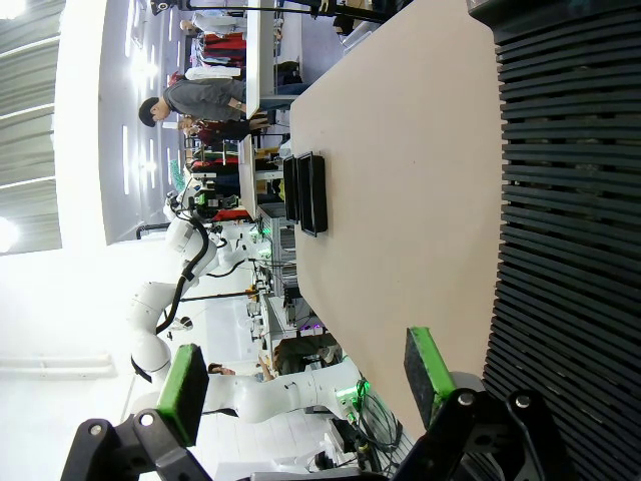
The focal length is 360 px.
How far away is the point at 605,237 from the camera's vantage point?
17.1 centimetres

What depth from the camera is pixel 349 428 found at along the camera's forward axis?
1171 millimetres

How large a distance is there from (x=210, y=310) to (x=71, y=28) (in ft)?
12.461

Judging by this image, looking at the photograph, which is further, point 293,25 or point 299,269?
point 293,25

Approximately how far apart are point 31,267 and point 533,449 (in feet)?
16.434

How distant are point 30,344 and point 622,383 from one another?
551.3 cm

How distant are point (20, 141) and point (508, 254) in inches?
199.15

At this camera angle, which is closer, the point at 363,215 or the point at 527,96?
the point at 527,96

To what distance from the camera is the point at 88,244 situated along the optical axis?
3679 millimetres

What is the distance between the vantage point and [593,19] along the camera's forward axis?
0.140 metres

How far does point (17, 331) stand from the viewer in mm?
3550

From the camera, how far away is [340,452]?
1167 mm

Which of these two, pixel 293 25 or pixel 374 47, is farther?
pixel 293 25

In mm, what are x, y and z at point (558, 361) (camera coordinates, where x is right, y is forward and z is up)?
(168, 211, -80)

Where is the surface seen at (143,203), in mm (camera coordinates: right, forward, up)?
(-2889, 5387, 721)

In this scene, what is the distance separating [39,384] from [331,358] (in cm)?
398.3

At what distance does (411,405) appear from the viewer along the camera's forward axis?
1.569 ft

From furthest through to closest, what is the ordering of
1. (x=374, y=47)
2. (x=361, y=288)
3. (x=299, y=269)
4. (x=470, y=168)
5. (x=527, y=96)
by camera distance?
(x=299, y=269)
(x=361, y=288)
(x=374, y=47)
(x=470, y=168)
(x=527, y=96)

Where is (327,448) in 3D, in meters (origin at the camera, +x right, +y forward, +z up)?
(0.021, 1.300, -0.798)

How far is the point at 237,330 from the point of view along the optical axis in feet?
9.068

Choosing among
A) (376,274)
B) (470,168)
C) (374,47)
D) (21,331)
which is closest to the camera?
(470,168)

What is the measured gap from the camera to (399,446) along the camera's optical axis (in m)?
0.843

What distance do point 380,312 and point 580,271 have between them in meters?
0.392
